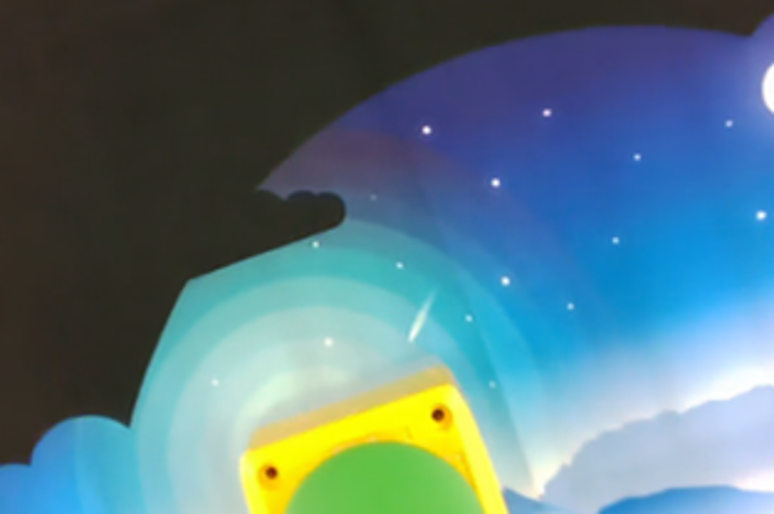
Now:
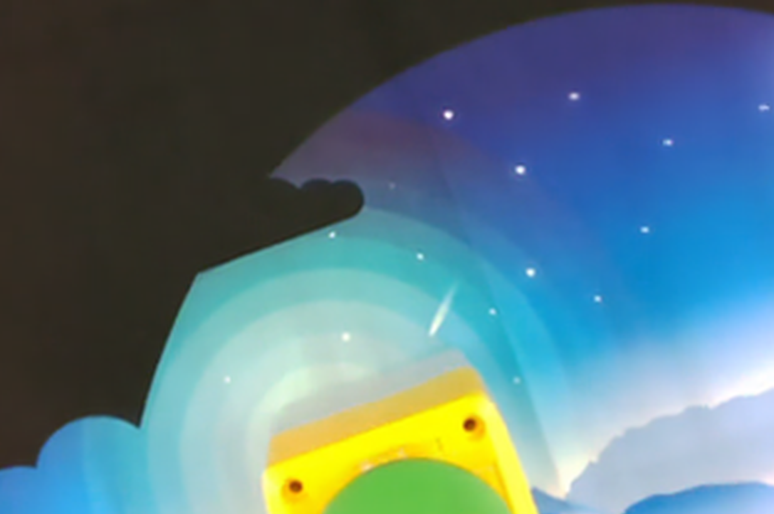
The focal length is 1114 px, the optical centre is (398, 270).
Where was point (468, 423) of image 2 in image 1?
[436, 413]
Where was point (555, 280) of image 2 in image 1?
[529, 289]
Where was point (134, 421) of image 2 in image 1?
[124, 421]
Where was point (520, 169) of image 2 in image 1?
[495, 182]
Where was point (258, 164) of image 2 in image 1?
[244, 177]
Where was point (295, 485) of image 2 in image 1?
[271, 471]
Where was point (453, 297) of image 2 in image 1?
[431, 305]
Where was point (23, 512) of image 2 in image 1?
[17, 509]
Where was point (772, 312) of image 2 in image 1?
[740, 320]
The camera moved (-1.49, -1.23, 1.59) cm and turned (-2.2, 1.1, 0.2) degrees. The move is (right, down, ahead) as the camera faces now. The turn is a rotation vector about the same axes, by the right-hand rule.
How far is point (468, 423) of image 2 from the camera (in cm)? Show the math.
Match in image 1: (436, 413)
Lens distortion: small
With the camera's turn undone = (436, 413) rotated by (2.2, -1.1, -0.2) degrees = (415, 370)
Shift in x = 415 − 468 = -53 px
Pixels from centre = 415 − 398 = 17 px
Depth = (focal length × move right − pixels from centre × move ahead) ÷ shift = (1114 × (-1.49) − 17 × 1.59) ÷ (-53) = (-1659.86 − 27.03) ÷ (-53) = -1686.89 ÷ (-53) = 31.8 cm
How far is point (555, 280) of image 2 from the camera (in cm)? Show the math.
Match in image 1: (529, 289)
Lens distortion: small
With the camera's turn undone = (529, 289) rotated by (2.2, -1.1, -0.2) degrees = (507, 246)
Shift in x = 507 − 555 = -48 px
Pixels from centre = 507 − 398 = 109 px
Depth = (focal length × move right − pixels from centre × move ahead) ÷ shift = (1114 × (-1.49) − 109 × 1.59) ÷ (-48) = (-1659.86 − 173.31) ÷ (-48) = -1833.17 ÷ (-48) = 38.2 cm
